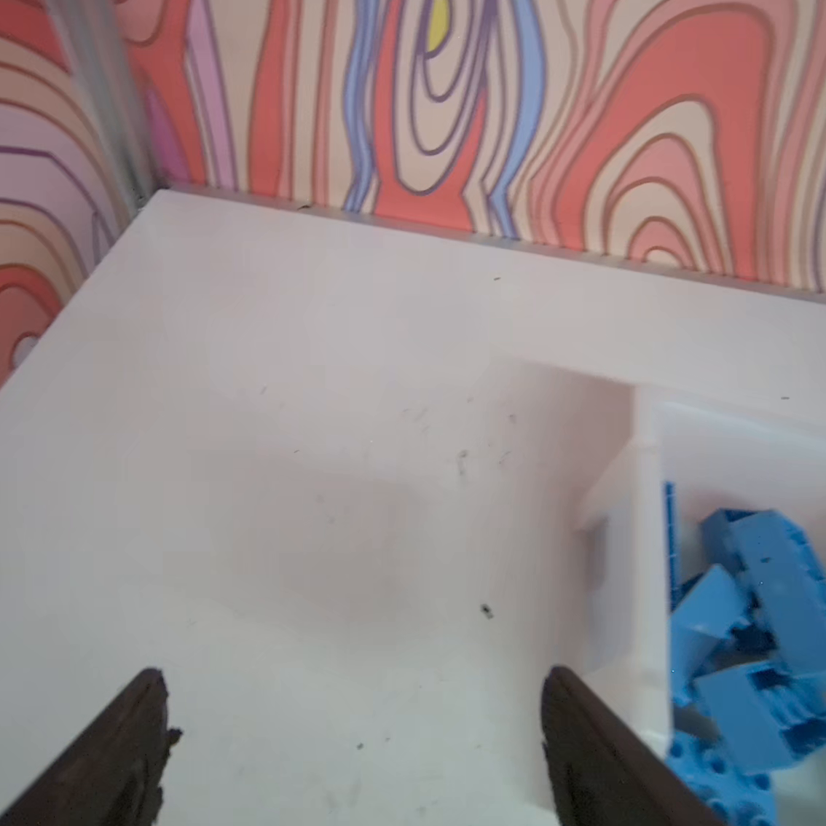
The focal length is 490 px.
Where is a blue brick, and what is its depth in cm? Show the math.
Pixel: (774, 718)
Edges: (721, 734), (811, 685)
Size in the image = √((811 - 721)² + (734 - 685)²) = 102 px
Actual size ≈ 4.1 cm
Distance from the camera = focal length · actual size / size in the image = 490 · 4.1 / 102 = 19.7 cm
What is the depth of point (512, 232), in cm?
44.2
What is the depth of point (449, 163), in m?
0.414
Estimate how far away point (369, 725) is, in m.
0.224
